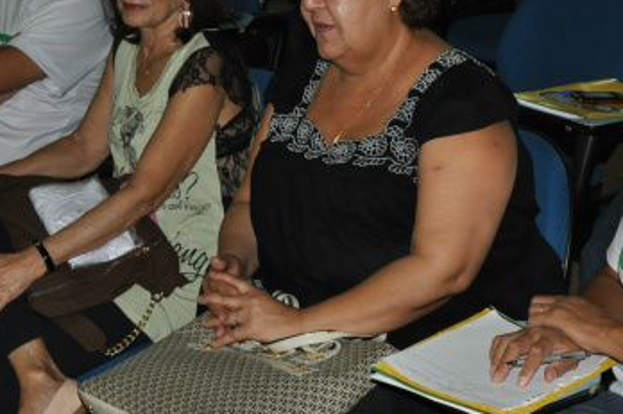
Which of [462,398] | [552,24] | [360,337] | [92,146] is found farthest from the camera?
[552,24]

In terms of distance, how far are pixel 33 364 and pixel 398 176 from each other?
31.0 inches

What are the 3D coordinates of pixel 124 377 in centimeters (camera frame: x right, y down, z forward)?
(-30, 27, 204)

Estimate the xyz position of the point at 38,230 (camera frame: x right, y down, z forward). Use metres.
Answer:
(-0.54, 0.05, 2.53)

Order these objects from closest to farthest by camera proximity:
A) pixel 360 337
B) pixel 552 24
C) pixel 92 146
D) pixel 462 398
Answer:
pixel 462 398 < pixel 360 337 < pixel 92 146 < pixel 552 24

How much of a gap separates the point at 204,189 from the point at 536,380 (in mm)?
911

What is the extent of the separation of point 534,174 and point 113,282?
2.65ft

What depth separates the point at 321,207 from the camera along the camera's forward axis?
2132 mm

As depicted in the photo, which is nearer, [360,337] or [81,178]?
[360,337]

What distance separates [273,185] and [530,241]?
1.50 feet

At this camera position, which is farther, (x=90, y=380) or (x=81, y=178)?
(x=81, y=178)

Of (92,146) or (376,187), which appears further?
(92,146)

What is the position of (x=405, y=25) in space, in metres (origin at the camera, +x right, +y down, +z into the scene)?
(0.16, -0.31, 2.17)

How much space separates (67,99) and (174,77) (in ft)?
1.93

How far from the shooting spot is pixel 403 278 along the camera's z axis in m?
2.01

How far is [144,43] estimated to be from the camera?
104 inches

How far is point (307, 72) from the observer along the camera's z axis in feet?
7.63

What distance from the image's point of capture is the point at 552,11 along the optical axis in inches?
133

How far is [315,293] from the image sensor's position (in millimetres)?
2186

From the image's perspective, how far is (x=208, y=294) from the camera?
2.12 meters

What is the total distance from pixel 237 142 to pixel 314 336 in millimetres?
609

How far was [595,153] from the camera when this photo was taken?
9.53 ft

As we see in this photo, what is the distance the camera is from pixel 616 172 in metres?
4.45
